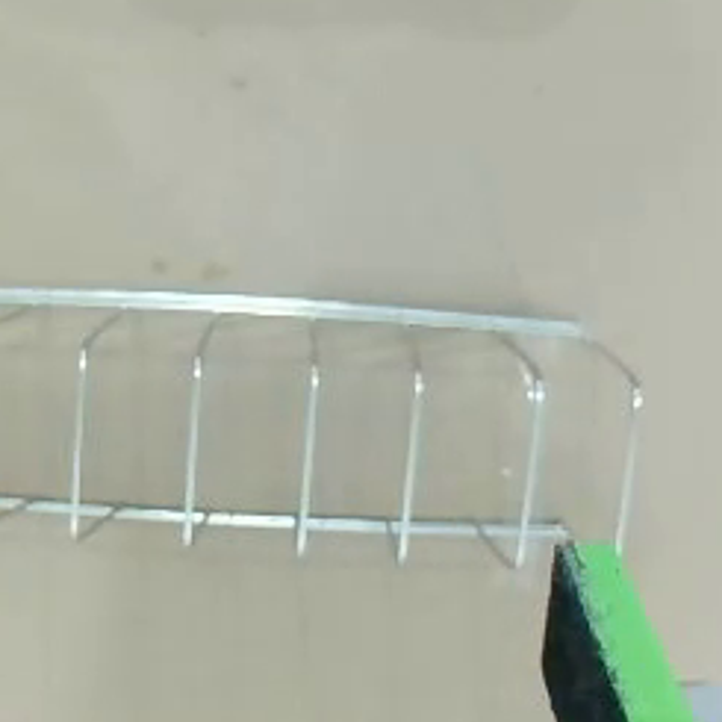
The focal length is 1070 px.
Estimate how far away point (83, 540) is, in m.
0.45
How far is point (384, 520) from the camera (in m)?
0.45
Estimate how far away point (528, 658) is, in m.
0.45
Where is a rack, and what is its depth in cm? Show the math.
Pixel: (363, 361)
Endpoints: (194, 548), (212, 295)
Size in the image = sqrt((212 - 194)^2 + (548 - 295)^2) = 254 px
Physical size ≈ 10.8 cm
Distance = focal length * physical size / size in the image = 1070 * 10.8 / 254 = 45.5 cm
